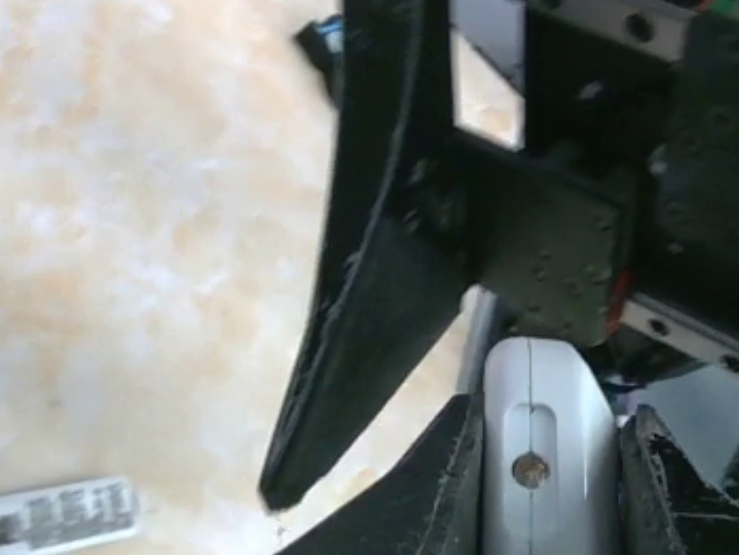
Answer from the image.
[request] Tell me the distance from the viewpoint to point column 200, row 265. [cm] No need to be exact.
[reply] Looks like 45 centimeters.
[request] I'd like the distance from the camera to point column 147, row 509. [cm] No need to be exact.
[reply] Somewhere near 38 centimeters.
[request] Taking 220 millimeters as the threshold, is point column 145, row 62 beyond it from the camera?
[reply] Yep
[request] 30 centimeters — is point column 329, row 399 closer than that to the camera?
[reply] Yep
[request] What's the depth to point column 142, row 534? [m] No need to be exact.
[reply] Its depth is about 0.37 meters.
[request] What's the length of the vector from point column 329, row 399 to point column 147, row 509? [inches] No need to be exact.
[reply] I'd say 8 inches.
